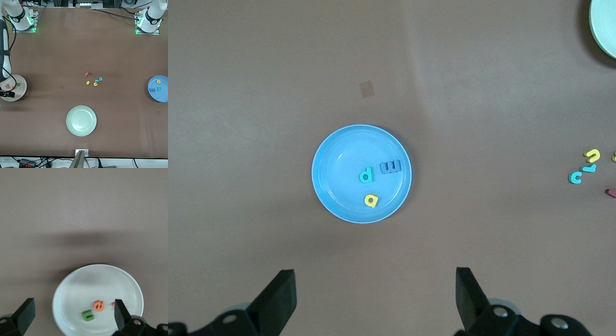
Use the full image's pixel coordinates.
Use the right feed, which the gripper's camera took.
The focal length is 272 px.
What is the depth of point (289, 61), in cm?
53.0
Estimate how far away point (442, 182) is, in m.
0.56
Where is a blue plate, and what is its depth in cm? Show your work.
Position in the image: (339, 178)
Endpoints: (311, 174), (412, 174)
Size in the image = 412 - 311 = 101 px
Real size ~ 19.7 cm
Depth = focal length * real size / size in the image = 272 * 19.7 / 101 = 53.1 cm
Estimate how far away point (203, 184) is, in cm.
56.6
